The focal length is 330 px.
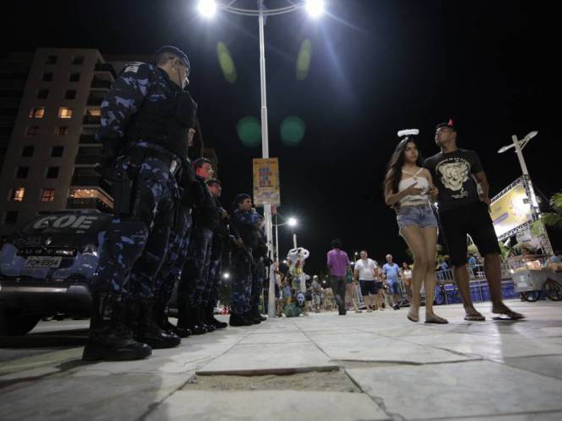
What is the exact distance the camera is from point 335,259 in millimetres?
9609

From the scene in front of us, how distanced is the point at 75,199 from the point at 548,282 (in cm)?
4340

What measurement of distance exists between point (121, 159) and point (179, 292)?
208cm

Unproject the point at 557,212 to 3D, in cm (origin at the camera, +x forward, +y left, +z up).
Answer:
(1378, -1134, -9)

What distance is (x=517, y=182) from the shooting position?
22.0 metres

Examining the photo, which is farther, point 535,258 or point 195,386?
point 535,258

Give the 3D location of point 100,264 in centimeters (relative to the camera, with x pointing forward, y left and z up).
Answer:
(206, 113, -34)

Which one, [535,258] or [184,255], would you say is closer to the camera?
[184,255]

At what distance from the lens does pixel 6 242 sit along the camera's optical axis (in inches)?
145

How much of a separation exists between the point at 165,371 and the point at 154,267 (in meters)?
1.25

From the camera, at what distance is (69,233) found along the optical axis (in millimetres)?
3731

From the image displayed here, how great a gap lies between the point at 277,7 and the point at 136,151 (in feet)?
40.4

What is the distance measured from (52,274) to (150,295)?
1.67m

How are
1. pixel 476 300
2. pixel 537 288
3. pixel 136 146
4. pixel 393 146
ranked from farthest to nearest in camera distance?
1. pixel 393 146
2. pixel 476 300
3. pixel 537 288
4. pixel 136 146

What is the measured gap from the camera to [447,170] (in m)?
4.10

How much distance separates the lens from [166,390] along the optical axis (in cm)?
106

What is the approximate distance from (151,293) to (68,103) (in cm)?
5035

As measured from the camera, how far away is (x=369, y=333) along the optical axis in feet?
8.90

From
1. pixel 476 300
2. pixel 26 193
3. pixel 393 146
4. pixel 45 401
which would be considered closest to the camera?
pixel 45 401

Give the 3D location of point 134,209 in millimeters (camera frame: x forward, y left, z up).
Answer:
(2168, 965, 8)

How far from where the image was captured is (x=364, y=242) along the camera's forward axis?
49.5 metres

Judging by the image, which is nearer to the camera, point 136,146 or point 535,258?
point 136,146

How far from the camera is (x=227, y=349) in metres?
2.09
